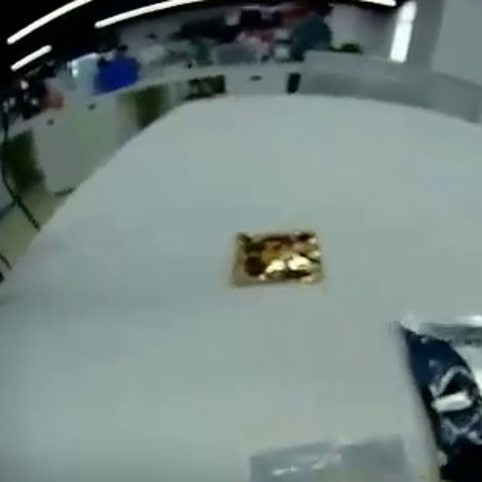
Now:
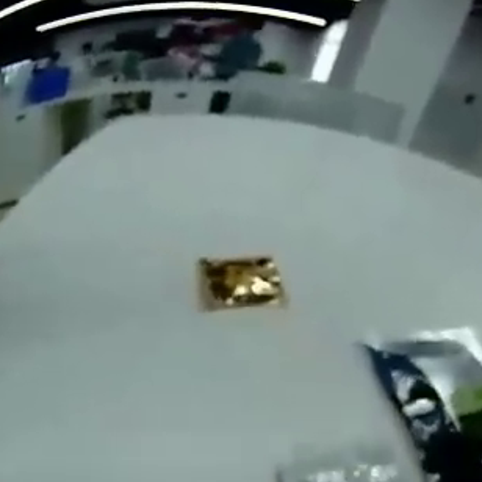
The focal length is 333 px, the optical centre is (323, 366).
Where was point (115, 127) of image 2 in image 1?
[180, 112]
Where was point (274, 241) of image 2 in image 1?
[319, 218]
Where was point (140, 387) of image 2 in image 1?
[158, 360]
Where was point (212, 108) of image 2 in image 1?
[287, 89]
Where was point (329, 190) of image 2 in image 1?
[393, 165]
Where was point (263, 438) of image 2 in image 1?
[267, 421]
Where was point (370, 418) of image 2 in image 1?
[391, 410]
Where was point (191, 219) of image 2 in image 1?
[240, 197]
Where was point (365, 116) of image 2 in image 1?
[445, 95]
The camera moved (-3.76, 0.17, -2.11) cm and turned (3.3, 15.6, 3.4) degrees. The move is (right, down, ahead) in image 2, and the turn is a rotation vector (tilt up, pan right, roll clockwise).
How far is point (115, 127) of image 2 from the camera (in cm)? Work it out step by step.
Match in image 1: (180, 112)
Lens distortion: too large to triangulate
Estimated depth: about 50.1 cm
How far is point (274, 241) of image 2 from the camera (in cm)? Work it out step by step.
Match in image 1: (319, 218)
Lens distortion: too large to triangulate
Estimated depth: about 29.3 cm
